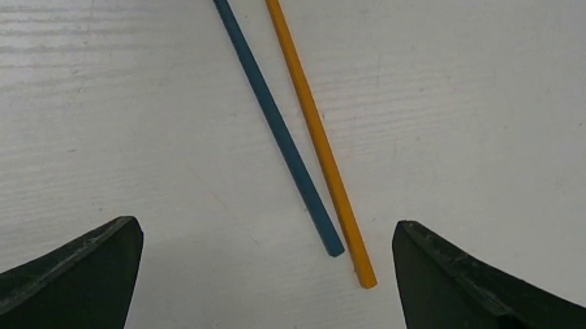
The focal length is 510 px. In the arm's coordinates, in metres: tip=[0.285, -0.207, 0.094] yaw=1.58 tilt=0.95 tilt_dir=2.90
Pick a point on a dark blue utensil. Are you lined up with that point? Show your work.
Dark blue utensil: pixel (245, 60)
Going straight down, the gripper lands at: (214, 215)
Error right in the picture ≈ 0.012 m
Error up in the picture ≈ 0.068 m
Picture right, in the arm's axes = (cos(yaw), sin(yaw)) = (cos(1.58), sin(1.58)) = (-0.009, 1.000)
Picture up, in the arm's axes = (-sin(yaw), cos(yaw)) = (-1.000, -0.009)
Move = error right × picture right + error up × picture up = 0.012 × (-0.009, 1.000) + 0.068 × (-1.000, -0.009) = (-0.068, 0.011) m
Target = tip + move = (0.285, -0.207) + (-0.068, 0.011) = (0.217, -0.196) m
Distance to move = √((-0.068)² + 0.011²) = 0.069 m
Lined up (within 0.02 m)? 0.069 ≥ 0.02, so no
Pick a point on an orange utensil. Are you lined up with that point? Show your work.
Orange utensil: pixel (297, 86)
Going straight down, the gripper lands at: (214, 215)
Error right in the picture ≈ 0.036 m
Error up in the picture ≈ 0.058 m
Picture right, in the arm's axes = (cos(yaw), sin(yaw)) = (cos(1.58), sin(1.58)) = (-0.009, 1.000)
Picture up, in the arm's axes = (-sin(yaw), cos(yaw)) = (-1.000, -0.009)
Move = error right × picture right + error up × picture up = 0.036 × (-0.009, 1.000) + 0.058 × (-1.000, -0.009) = (-0.058, 0.035) m
Target = tip + move = (0.285, -0.207) + (-0.058, 0.035) = (0.227, -0.172) m
Distance to move = √((-0.058)² + 0.035²) = 0.068 m
Lined up (within 0.02 m)? 0.068 ≥ 0.02, so no
